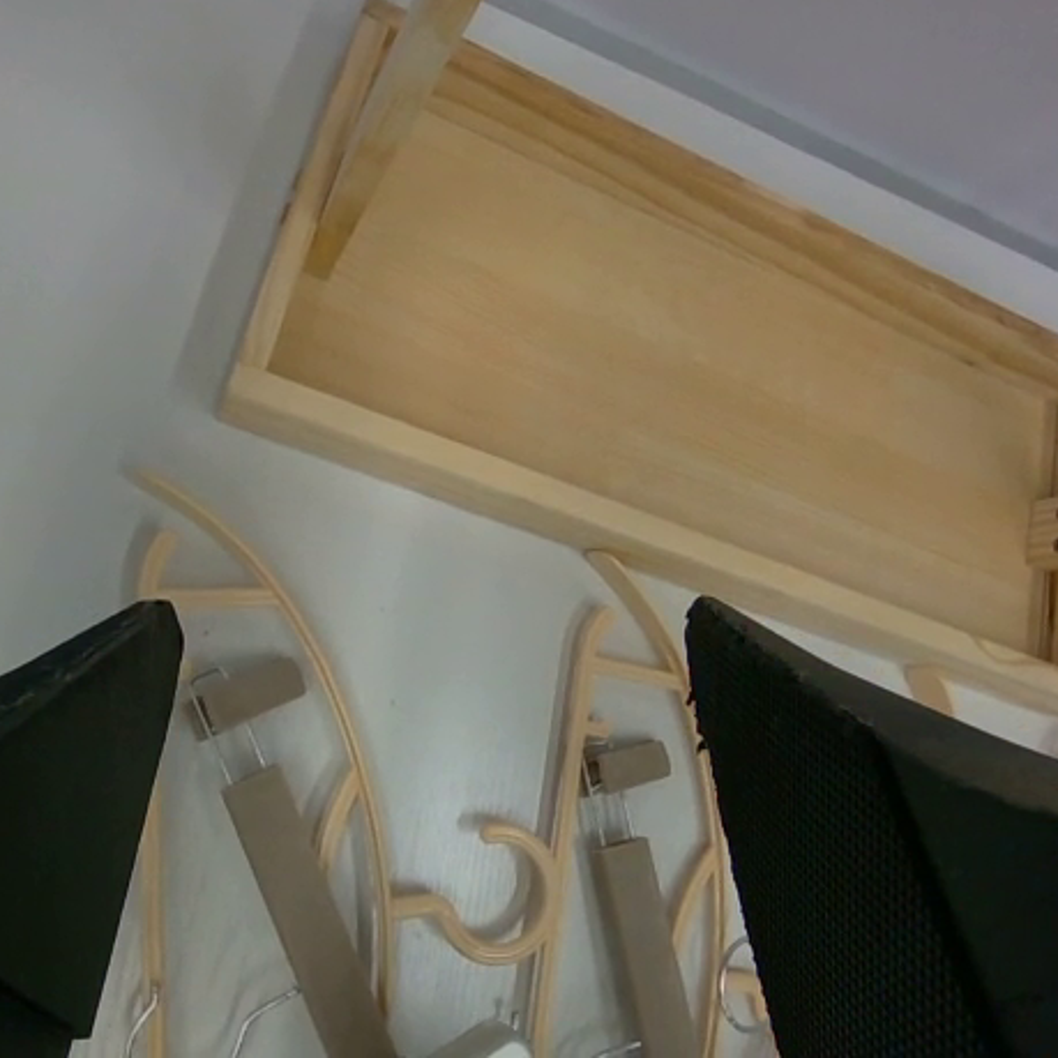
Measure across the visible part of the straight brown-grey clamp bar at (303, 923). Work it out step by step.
Physical span ~ 2.7 cm
Edges: (280, 933), (336, 910)
Span in the image = sqrt((336 - 280)**2 + (933 - 910)**2) = 61 px
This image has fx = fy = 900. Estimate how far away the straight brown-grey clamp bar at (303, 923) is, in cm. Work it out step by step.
Depth = focal length * physical span / span in the image = 900 * 2.7 / 61 = 39.8 cm
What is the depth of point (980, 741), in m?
0.086
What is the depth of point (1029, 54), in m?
0.546
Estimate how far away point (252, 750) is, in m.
0.430
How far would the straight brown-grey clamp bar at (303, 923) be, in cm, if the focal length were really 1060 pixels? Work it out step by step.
Depth = focal length * physical span / span in the image = 1060 * 2.7 / 61 = 46.9 cm
